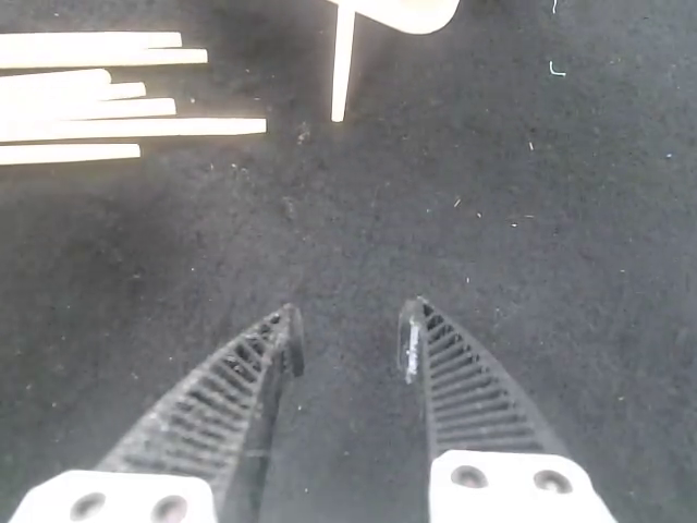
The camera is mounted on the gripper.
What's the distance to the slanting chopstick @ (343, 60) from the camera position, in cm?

That's 11.2 centimeters.

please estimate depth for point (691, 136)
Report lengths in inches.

Roughly 4.8 inches.

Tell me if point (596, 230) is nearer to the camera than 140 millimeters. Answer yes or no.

Yes

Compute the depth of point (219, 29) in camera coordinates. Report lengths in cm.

The depth is 11.1 centimeters.

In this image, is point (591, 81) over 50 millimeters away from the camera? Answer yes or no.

Yes

